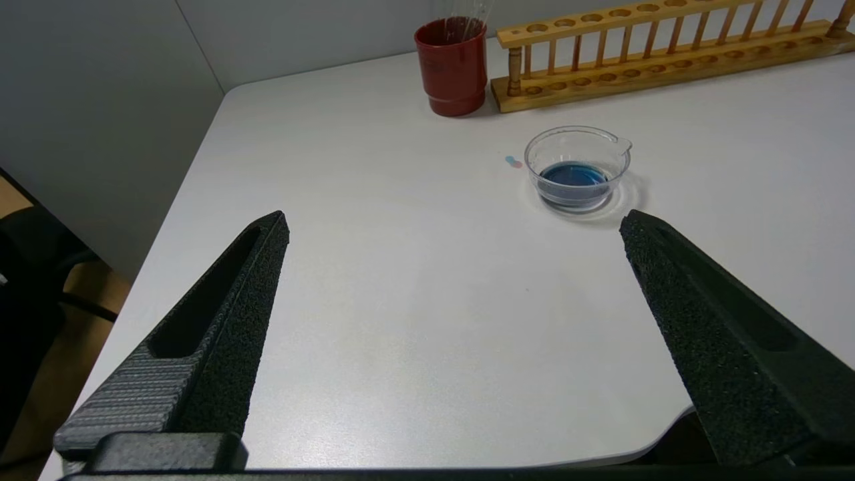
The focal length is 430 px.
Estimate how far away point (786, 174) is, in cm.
37.0
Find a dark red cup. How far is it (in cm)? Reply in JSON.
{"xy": [452, 61], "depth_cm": 46.3}
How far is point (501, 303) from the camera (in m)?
0.329
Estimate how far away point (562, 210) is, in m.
0.384
